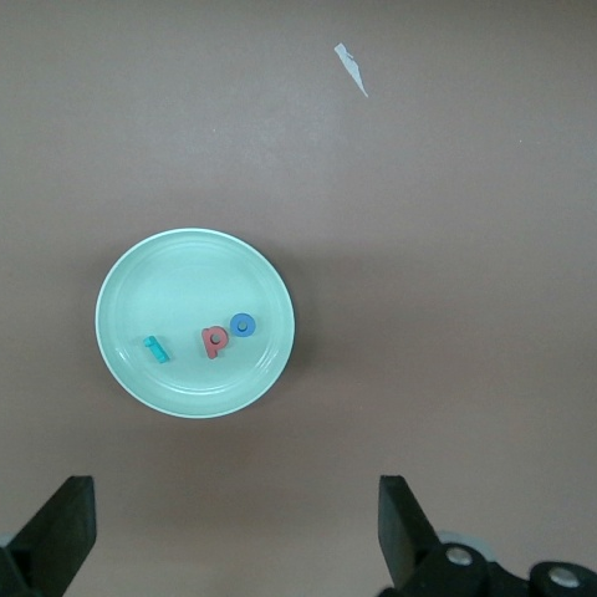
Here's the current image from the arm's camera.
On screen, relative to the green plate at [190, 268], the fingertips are lower.
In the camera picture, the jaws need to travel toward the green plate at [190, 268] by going up.
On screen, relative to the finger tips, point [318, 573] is lower.
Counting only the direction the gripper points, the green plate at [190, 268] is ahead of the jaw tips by 33 cm.
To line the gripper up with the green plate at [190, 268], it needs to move 7 cm left.
